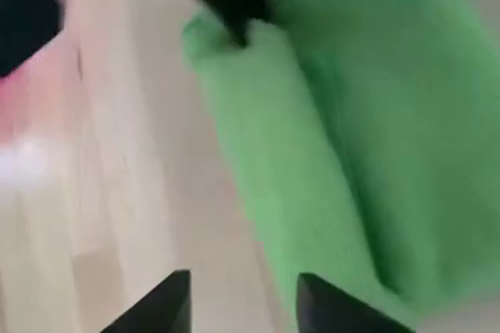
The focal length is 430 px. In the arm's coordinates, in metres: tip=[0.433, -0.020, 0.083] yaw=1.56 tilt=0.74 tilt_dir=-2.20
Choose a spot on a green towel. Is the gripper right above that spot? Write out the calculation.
Green towel: at (416, 159)
Spot straight below the gripper: (341, 279)
Error right in the picture ≈ 0.025 m
Error up in the picture ≈ 0.046 m
Picture right, in the arm's axes = (cos(yaw), sin(yaw)) = (cos(1.56), sin(1.56)) = (0.011, 1.000)
Picture up, in the arm's axes = (-sin(yaw), cos(yaw)) = (-1.000, 0.011)
Move = error right × picture right + error up × picture up = 0.025 × (0.011, 1.000) + 0.046 × (-1.000, 0.011) = (-0.046, 0.026) m
Target = tip + move = (0.433, -0.020) + (-0.046, 0.026) = (0.387, 0.006) m
Length of the move = √((-0.046)² + 0.026²) = 0.053 m
Lined up (within 0.02 m)? 0.053 ≥ 0.02, so no
